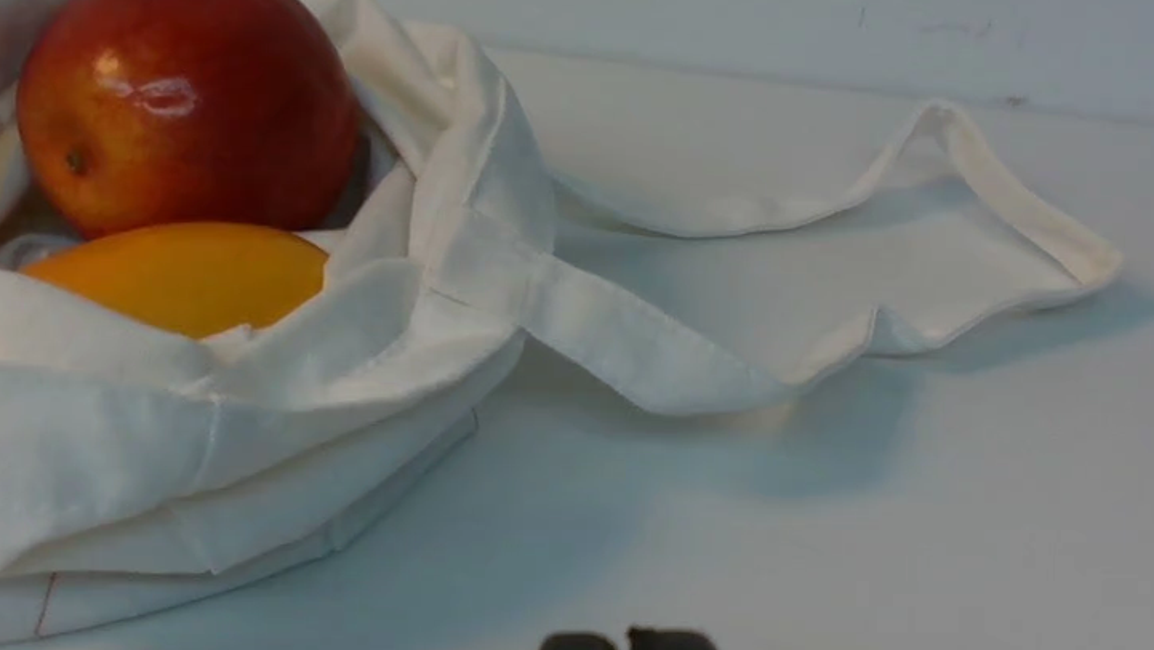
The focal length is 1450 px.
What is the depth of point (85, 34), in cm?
35.9
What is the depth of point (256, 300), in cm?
33.1
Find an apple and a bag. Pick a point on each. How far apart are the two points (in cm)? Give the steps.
Apple: at (189, 116), depth ≈ 35.2 cm
Bag: at (55, 468), depth ≈ 26.6 cm
Gap across the image ≈ 7.9 cm
Depth gap = 35.2 − 26.6 = 8.6 cm
Distance = √(gap across the image² + depth gap²) = √(7.9² + 8.6²) = 11.7 cm
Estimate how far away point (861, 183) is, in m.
0.51
